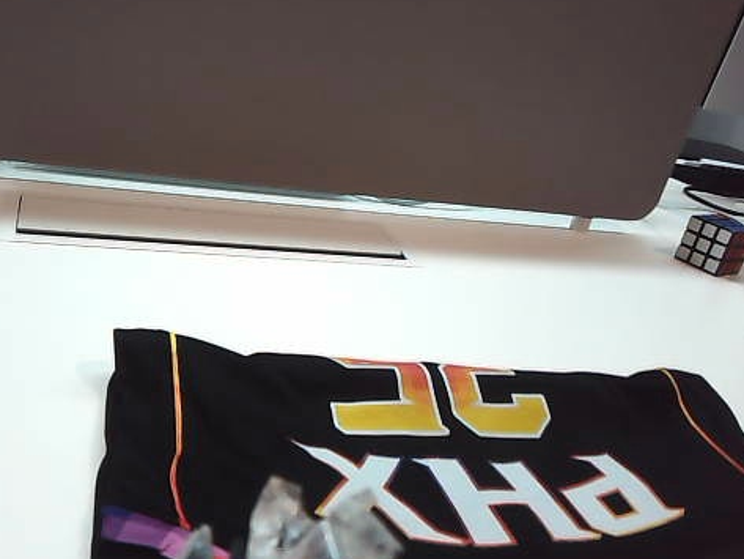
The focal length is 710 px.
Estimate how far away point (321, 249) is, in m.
0.717
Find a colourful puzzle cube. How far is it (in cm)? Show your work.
Location: (714, 246)
Opposite edges: (703, 270), (727, 217)
Size in pixels = √((727 - 703)² + (270 - 217)²) = 58 px
True size ≈ 7.0 cm
Distance = focal length · true size / size in pixels = 710 · 7.0 / 58 = 85.7 cm
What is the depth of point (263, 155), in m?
0.774
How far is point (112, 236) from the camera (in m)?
0.649
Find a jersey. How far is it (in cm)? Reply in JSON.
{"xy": [576, 514], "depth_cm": 40.2}
